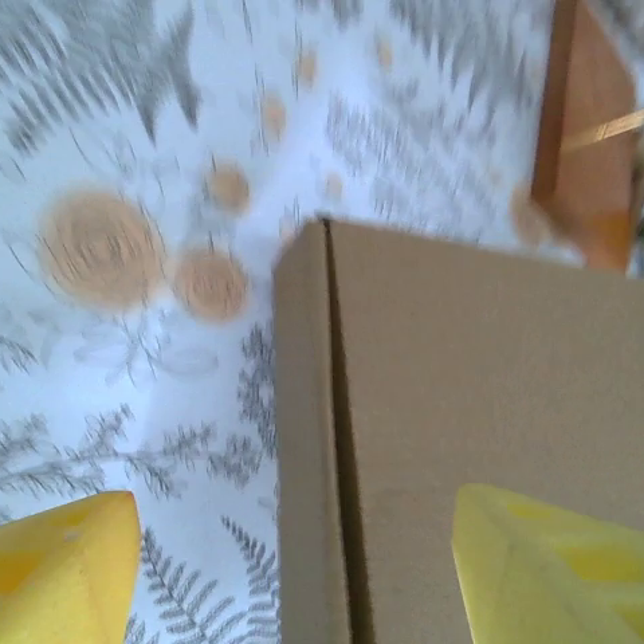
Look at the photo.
**Question:** When the gripper slides sideways to push the orange-brown wooden block @ (581,187), which side of the gripper trails, left or right, from the camera's view?
**Answer:** left

**Question:** If the gripper visits the orange-brown wooden block @ (581,187) and then comes home, is the outward part of the trip rightward as seen from the wrist camera?
**Answer:** yes

